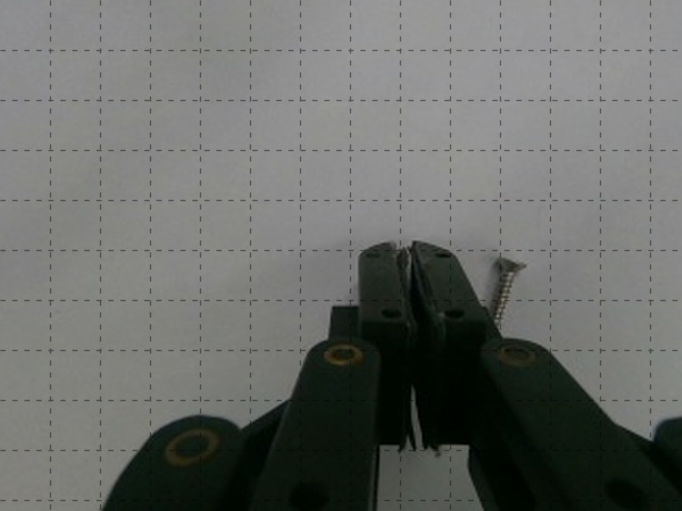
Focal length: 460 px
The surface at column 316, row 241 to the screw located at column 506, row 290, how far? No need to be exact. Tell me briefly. Somewhere around 2 in.
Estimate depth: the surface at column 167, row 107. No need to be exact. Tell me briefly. 5 in or so.
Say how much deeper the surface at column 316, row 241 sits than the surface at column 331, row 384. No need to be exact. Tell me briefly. About 2 in further away.
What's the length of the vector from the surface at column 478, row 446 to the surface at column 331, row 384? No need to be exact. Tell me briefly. Straight line: 1 in.
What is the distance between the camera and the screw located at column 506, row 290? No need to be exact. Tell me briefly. Somewhere near 4 in.
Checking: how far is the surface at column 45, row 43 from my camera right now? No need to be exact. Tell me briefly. The depth is 5 in.
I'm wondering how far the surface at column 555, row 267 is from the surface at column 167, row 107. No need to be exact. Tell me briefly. It comes to 4 in.
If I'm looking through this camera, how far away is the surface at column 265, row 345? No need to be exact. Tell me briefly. 4 in or so.
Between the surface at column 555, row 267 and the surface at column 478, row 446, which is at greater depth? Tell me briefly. The surface at column 555, row 267 is the farther one.
